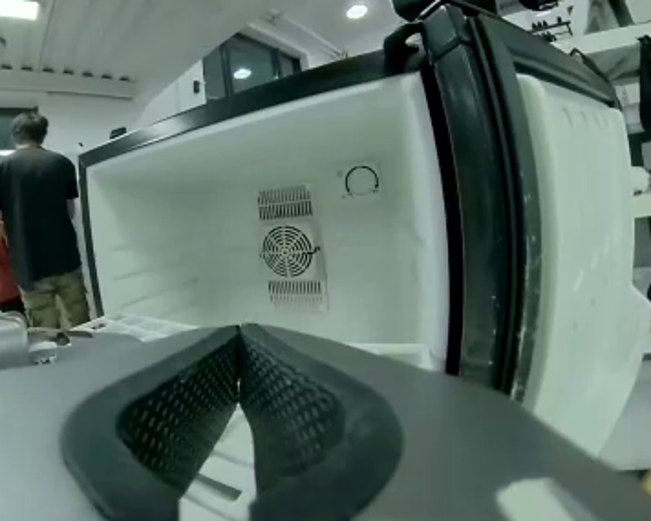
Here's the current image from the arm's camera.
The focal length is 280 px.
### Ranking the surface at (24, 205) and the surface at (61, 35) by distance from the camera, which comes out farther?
the surface at (61, 35)

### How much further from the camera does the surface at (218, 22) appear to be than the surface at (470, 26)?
approximately 1735 millimeters

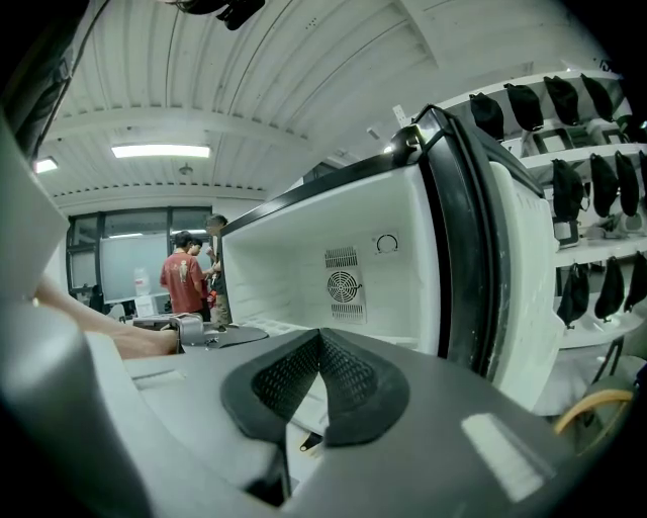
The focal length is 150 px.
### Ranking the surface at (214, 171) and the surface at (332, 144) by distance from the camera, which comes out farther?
the surface at (214, 171)

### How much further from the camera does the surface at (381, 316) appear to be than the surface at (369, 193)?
approximately 183 millimeters

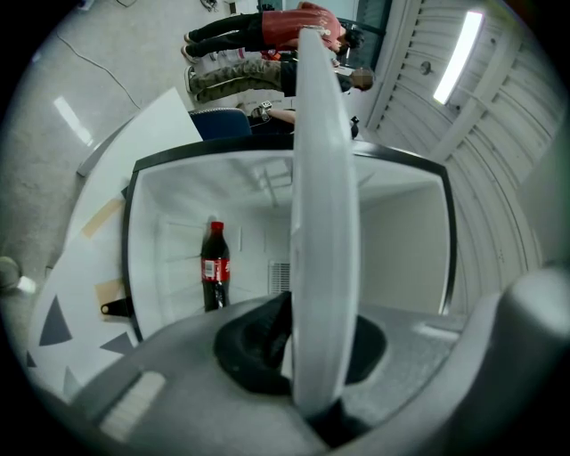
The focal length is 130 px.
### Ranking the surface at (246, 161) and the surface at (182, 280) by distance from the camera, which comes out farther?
the surface at (182, 280)

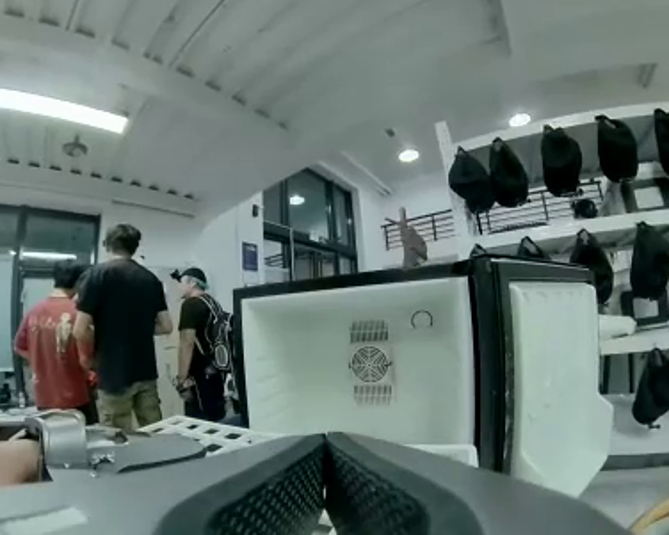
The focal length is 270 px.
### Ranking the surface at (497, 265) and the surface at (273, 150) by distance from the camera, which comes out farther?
the surface at (273, 150)

